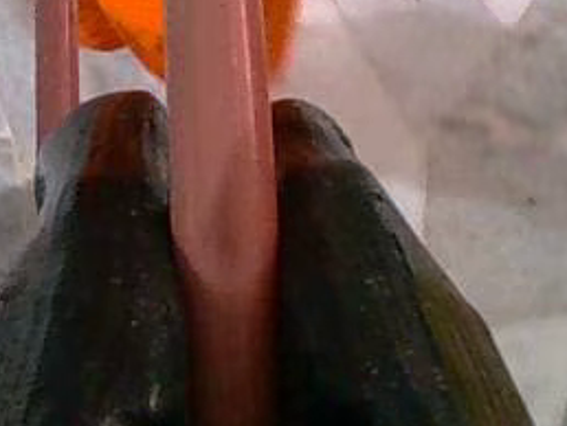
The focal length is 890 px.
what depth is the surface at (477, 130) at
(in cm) 80.9
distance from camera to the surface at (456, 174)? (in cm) 79.9
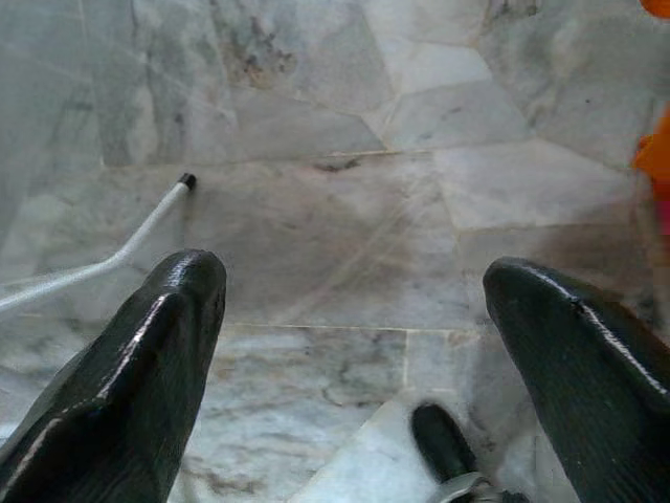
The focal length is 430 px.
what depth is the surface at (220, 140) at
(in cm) 84.0
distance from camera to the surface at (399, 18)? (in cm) 83.1
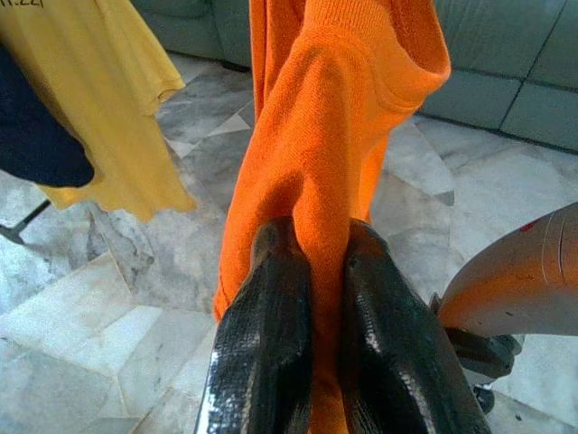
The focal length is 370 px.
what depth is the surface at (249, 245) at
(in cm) 10.2
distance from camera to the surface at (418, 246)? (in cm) 91.5
